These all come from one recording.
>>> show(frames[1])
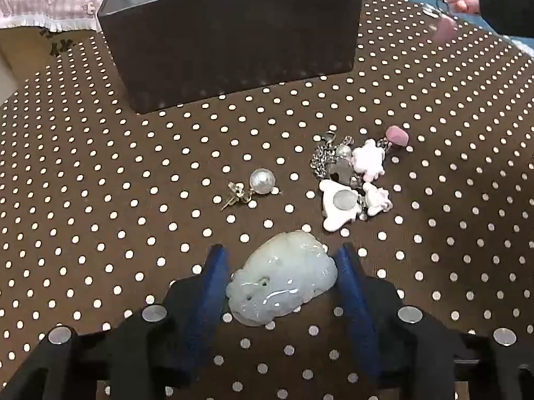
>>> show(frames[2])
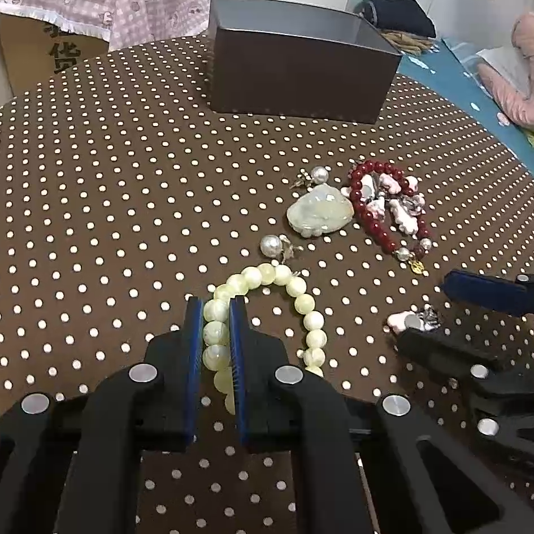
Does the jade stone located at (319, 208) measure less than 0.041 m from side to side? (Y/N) Y
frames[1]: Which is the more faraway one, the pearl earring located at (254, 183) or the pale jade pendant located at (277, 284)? the pearl earring
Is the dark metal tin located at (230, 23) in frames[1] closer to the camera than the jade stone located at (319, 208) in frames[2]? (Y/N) Y
